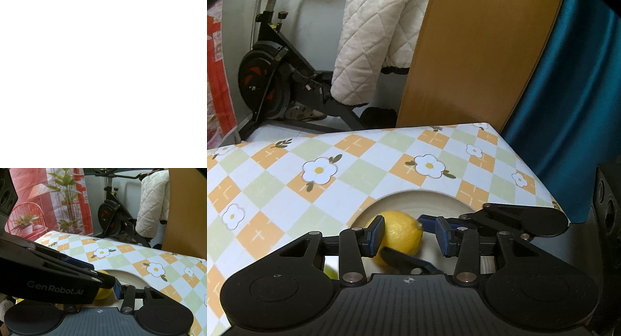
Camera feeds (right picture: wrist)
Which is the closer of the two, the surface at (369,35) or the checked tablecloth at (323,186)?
checked tablecloth at (323,186)
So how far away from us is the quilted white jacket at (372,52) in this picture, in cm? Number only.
50.6
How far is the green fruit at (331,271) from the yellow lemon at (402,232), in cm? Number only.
8.0
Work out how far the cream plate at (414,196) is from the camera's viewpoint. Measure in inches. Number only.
9.9
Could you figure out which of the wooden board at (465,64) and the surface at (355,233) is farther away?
wooden board at (465,64)
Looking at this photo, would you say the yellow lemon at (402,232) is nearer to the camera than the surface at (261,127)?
yes
